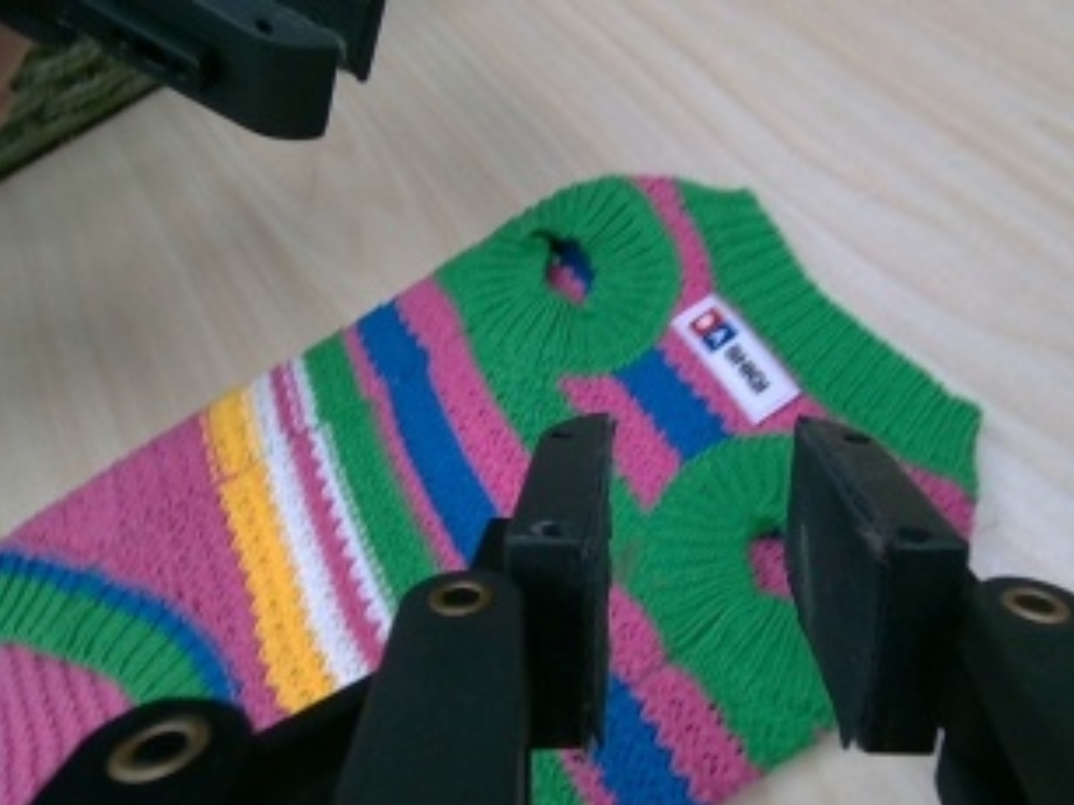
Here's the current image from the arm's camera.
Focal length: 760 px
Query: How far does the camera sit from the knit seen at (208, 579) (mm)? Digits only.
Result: 201
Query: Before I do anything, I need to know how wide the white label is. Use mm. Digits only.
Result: 15
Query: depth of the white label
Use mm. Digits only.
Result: 198
